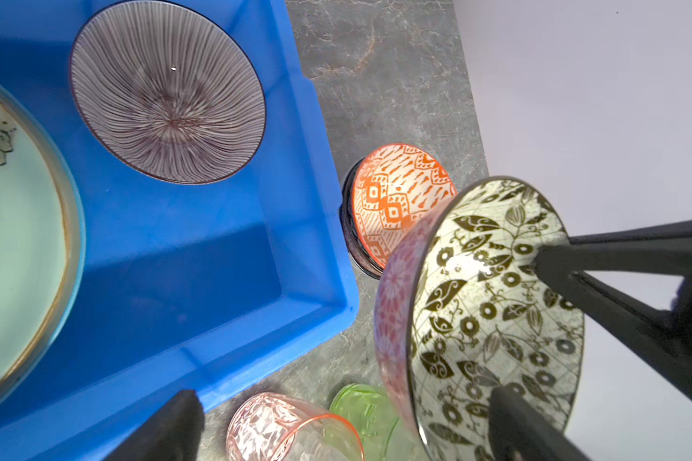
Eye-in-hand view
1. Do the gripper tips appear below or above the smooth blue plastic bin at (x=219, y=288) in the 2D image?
below
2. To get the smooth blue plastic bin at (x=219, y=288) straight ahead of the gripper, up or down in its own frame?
down
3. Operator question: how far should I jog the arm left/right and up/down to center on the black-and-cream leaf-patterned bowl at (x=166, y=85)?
left: 12.9 cm / up: 7.1 cm
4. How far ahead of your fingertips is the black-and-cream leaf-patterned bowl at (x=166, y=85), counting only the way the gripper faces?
20.0 cm
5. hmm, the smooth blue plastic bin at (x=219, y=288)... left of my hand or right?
left
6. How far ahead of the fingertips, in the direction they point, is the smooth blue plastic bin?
15.4 cm
